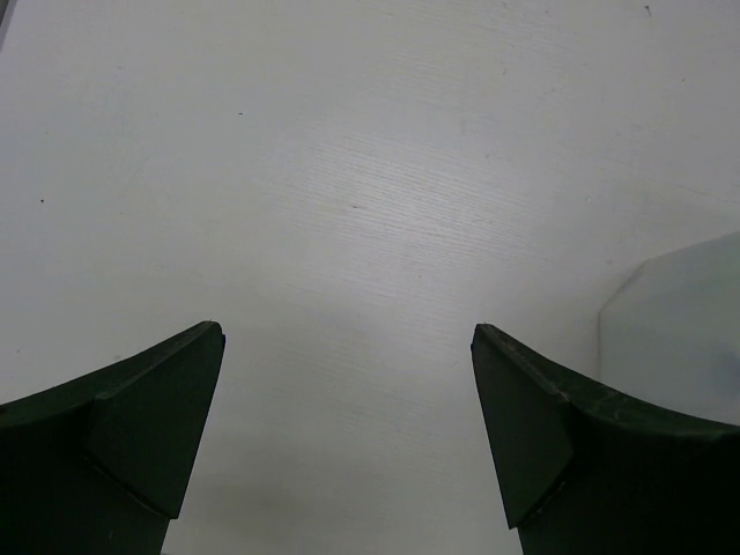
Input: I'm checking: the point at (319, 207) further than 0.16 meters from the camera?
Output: Yes.
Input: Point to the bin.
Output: (683, 312)
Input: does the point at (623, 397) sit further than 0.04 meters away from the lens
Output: Yes.
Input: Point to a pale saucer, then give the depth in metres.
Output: Pale saucer not found.
